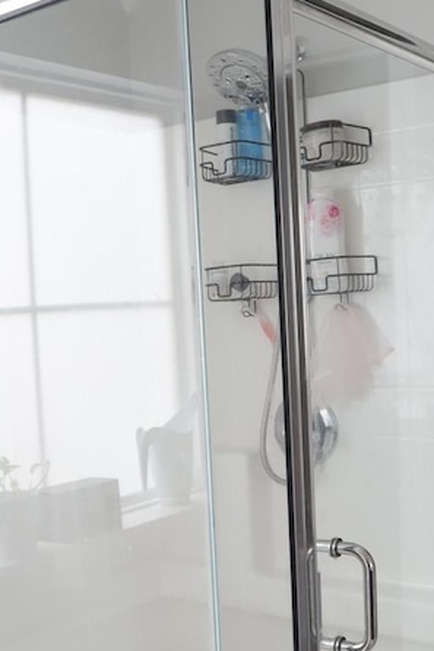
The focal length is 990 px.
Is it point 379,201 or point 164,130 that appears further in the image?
point 379,201

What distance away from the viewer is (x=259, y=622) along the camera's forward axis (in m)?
1.30

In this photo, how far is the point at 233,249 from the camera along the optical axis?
49.6 inches

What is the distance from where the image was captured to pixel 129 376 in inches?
51.7

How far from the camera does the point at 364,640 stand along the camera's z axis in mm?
1582

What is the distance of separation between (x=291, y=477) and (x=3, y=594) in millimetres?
526

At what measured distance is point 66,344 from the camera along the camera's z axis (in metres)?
1.39

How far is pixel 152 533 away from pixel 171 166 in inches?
18.9

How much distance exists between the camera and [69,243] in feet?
4.49

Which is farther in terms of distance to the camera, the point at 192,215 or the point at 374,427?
the point at 374,427

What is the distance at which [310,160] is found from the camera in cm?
150

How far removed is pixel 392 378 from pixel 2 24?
88cm

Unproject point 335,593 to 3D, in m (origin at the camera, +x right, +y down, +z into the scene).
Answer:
(0.19, 0.43, 1.57)

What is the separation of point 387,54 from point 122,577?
3.26ft

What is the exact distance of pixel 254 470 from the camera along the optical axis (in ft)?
4.28

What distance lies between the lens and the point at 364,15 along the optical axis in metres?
1.59

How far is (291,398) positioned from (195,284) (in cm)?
24

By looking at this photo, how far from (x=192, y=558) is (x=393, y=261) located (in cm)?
75

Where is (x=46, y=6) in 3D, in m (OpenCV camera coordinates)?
(-0.23, -0.43, 1.38)

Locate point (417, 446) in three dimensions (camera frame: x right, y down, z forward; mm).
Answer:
(377, 229, 1862)

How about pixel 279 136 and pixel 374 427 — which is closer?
pixel 279 136
